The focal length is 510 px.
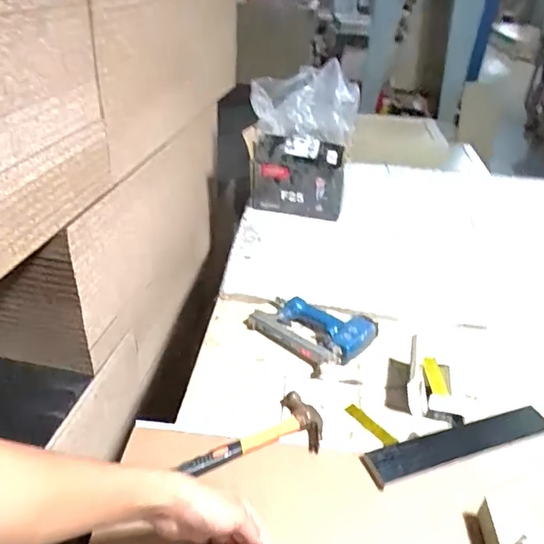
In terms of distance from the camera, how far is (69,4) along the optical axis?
638 mm

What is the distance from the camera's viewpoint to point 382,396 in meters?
0.796

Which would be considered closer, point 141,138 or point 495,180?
point 141,138

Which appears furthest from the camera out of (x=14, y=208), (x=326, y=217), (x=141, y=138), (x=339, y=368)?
(x=326, y=217)

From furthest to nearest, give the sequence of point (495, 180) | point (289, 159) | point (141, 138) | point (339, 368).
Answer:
point (495, 180)
point (289, 159)
point (141, 138)
point (339, 368)

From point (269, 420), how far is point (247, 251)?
1.653 ft

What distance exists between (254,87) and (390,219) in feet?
1.414

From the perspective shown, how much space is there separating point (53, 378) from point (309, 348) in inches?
18.53

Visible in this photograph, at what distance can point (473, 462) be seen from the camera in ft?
2.237

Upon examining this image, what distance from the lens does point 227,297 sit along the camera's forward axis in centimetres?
98.3

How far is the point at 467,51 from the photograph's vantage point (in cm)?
231.7

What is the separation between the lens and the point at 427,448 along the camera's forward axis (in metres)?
0.704

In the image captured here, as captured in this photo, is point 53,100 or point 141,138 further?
point 141,138

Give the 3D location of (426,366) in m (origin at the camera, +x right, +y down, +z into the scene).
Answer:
(0.248, 0.152, 0.820)

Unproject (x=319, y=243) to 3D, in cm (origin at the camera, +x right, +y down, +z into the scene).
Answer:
(11.5, -7.0, 123.6)

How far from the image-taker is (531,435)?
72.2 cm

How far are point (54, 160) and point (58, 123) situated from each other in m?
0.052

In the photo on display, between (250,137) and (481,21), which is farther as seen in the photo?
(481,21)

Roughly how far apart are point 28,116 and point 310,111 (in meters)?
0.619

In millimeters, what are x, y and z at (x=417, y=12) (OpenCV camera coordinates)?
(722, -1288, 2531)

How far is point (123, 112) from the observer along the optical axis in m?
0.917

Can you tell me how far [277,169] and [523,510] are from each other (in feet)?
2.687

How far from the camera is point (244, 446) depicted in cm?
70.6
